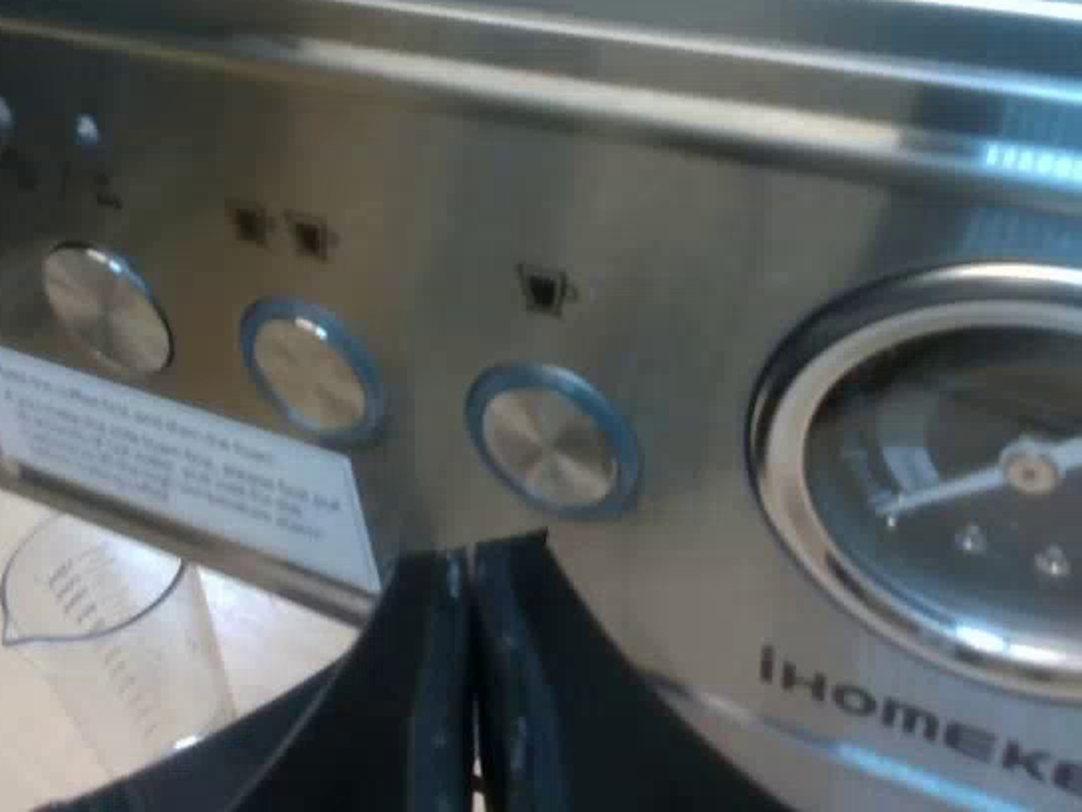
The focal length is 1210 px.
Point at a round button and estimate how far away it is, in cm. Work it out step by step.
Pixel: (104, 304)
Opposite edges: (51, 252), (163, 364)
Apparent size = √((163 − 51)² + (364 − 252)²) = 158 px
Physical size ≈ 1.9 cm
Distance = focal length × physical size ÷ apparent size = 1210 × 1.9 ÷ 158 = 14.6 cm
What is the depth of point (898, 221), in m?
0.093
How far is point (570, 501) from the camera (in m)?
0.131
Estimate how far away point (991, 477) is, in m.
0.105
